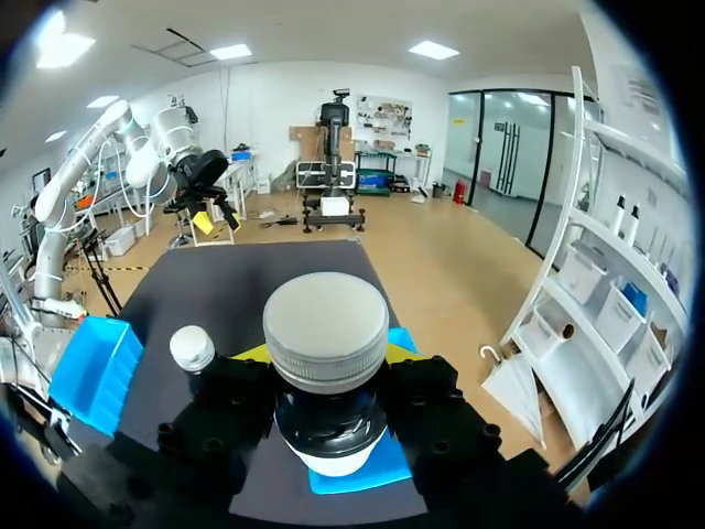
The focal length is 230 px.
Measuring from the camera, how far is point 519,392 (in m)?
0.831

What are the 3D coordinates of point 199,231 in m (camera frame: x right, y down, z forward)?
(-1.735, -0.327, 2.509)

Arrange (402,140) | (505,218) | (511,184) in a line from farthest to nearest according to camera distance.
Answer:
(402,140)
(505,218)
(511,184)

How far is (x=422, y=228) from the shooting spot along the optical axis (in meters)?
2.767

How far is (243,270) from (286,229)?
2090mm

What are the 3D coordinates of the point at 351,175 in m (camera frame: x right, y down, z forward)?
(0.187, -1.293, 3.497)

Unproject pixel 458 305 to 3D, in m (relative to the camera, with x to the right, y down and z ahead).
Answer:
(0.918, 0.368, 1.613)

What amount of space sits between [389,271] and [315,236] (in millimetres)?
927

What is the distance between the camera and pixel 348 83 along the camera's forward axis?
10.845 feet

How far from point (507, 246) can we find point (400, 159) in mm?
2598

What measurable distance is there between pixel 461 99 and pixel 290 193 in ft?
12.406

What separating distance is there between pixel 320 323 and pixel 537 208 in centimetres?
355.5

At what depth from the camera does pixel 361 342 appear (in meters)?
0.071

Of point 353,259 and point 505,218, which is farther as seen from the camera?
point 505,218

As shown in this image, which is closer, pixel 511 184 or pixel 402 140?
pixel 511 184

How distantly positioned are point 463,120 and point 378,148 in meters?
1.816

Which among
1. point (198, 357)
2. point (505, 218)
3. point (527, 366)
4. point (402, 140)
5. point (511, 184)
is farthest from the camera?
point (402, 140)

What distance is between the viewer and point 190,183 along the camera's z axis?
0.368 m

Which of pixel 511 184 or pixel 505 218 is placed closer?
pixel 511 184

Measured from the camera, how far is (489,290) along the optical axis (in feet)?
5.756

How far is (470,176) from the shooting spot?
3.583 m

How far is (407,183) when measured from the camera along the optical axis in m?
4.093

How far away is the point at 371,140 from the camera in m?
3.945
